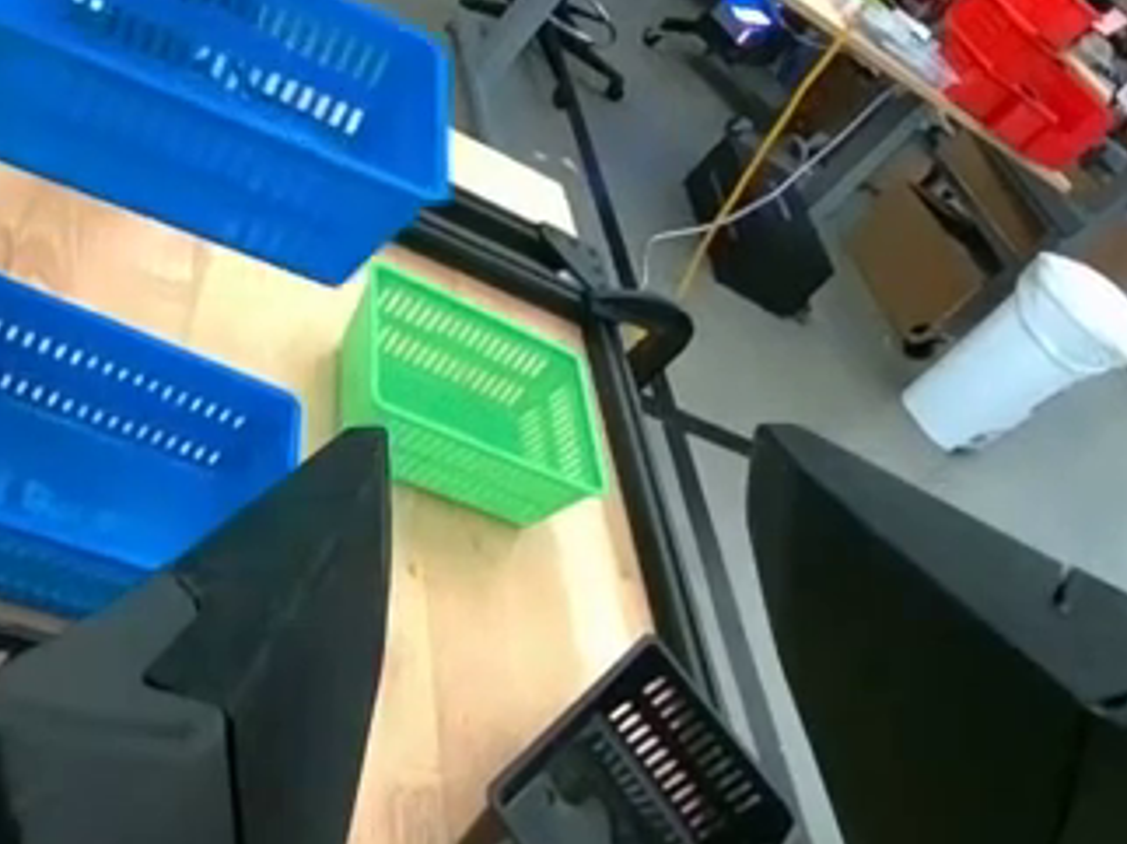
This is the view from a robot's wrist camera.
Prompt: Would turning the camera right reduce the error in centring the blue basket located at (211, 113)?
[A] yes [B] no
Response: B

Prompt: Suppose the image were accidentally flipped top-to-bottom. On which side of centre would the blue basket located at (211, 113) then be, left or right?
[A] right [B] left
Response: B

